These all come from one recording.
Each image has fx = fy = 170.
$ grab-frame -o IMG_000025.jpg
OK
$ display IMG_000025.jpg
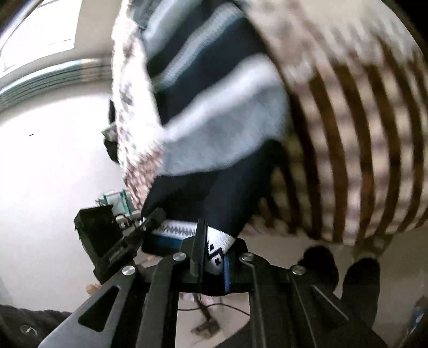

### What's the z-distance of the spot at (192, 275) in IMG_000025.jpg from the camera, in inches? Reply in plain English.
Close to 2.7 inches.

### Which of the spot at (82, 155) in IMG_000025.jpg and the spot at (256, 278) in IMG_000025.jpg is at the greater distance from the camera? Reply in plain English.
The spot at (82, 155) in IMG_000025.jpg sits farther back.

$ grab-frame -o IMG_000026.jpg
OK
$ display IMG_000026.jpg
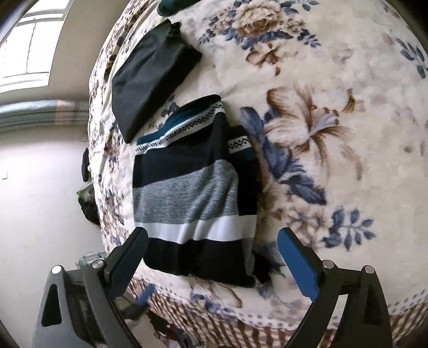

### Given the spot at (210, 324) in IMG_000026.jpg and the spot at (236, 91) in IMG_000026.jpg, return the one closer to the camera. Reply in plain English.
The spot at (236, 91) in IMG_000026.jpg is closer.

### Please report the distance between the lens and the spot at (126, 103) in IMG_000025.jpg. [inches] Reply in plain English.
Close to 24.4 inches.

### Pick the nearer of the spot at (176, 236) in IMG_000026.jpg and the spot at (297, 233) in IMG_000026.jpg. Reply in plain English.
The spot at (297, 233) in IMG_000026.jpg, I think.

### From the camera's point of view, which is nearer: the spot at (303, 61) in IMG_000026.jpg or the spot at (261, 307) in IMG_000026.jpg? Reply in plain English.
The spot at (303, 61) in IMG_000026.jpg sits closer.

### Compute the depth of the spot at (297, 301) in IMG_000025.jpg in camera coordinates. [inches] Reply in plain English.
Roughly 1.8 inches.

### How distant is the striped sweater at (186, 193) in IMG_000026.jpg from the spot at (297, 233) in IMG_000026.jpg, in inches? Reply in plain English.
roughly 6.6 inches

